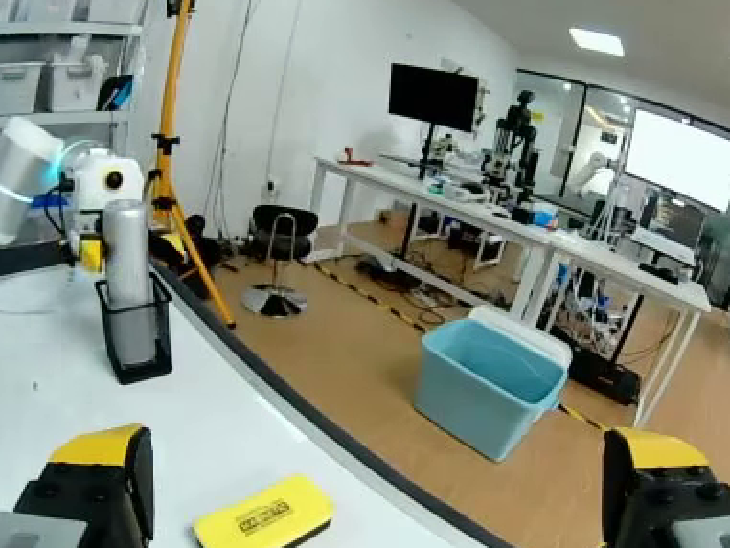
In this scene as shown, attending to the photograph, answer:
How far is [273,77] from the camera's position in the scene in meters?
2.652

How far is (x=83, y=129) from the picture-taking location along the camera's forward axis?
5.722ft

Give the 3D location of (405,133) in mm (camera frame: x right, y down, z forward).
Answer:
(408, -1443, 3957)

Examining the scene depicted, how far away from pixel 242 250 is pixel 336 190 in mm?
1118

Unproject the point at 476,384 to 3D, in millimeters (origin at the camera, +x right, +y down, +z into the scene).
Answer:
(389, 390, 1351)

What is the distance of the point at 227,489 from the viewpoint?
0.305m

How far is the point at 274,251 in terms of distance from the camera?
194.0 centimetres

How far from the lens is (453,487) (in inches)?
49.36

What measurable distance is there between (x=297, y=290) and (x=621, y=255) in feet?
5.991

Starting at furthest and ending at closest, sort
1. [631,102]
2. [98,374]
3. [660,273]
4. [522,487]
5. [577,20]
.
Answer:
[631,102] > [577,20] > [660,273] > [522,487] > [98,374]

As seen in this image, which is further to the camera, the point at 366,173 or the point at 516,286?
the point at 516,286

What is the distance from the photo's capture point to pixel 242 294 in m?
2.249

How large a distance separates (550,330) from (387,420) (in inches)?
55.68

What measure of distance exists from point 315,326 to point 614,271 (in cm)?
145.8

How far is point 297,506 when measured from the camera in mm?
279

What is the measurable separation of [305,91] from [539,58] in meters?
4.046

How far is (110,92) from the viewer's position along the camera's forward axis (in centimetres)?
154.2

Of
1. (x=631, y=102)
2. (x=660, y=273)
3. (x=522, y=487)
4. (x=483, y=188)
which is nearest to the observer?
(x=522, y=487)

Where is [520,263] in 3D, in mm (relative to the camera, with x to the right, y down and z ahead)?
(1548, -99, 3832)

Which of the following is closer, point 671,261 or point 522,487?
point 522,487

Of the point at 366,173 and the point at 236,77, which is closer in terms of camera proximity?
the point at 366,173

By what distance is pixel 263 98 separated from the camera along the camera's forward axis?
8.766ft

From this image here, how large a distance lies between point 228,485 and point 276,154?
291.1 cm
